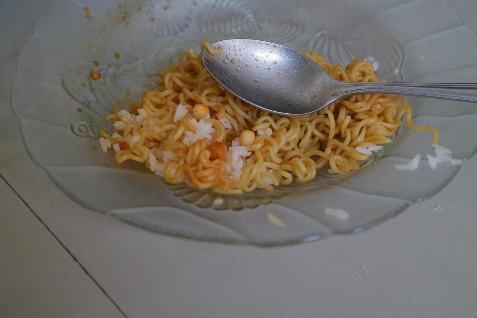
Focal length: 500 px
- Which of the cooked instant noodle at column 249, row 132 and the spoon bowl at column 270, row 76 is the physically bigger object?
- If the cooked instant noodle at column 249, row 132 and the spoon bowl at column 270, row 76 were placed side by side, the bigger would be the cooked instant noodle.
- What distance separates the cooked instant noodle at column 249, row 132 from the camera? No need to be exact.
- Along the camera's viewing axis, the cooked instant noodle at column 249, row 132 is 22 centimetres out.
